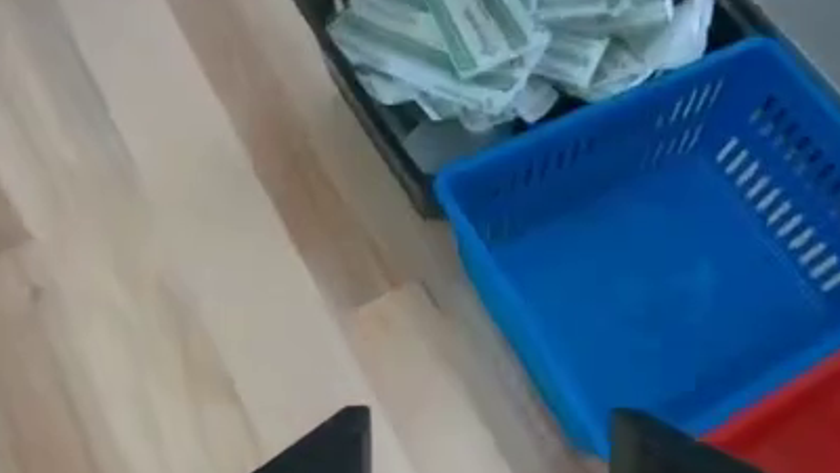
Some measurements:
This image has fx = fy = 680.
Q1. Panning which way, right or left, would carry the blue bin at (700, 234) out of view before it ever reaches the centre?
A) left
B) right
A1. A)

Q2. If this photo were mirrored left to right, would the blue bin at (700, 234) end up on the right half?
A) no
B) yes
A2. A)

